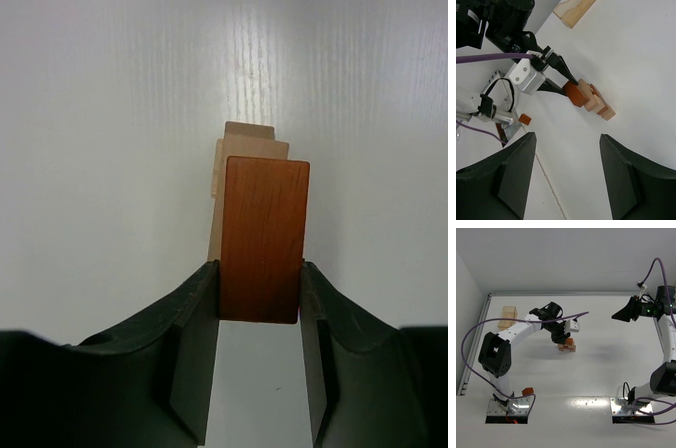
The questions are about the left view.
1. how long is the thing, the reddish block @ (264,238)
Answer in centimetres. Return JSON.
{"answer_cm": 6.0}
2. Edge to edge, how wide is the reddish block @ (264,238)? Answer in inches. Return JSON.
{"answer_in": 1.1}
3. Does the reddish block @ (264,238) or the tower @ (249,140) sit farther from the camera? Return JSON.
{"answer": "tower"}
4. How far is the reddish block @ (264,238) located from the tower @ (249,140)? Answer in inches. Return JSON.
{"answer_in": 2.2}
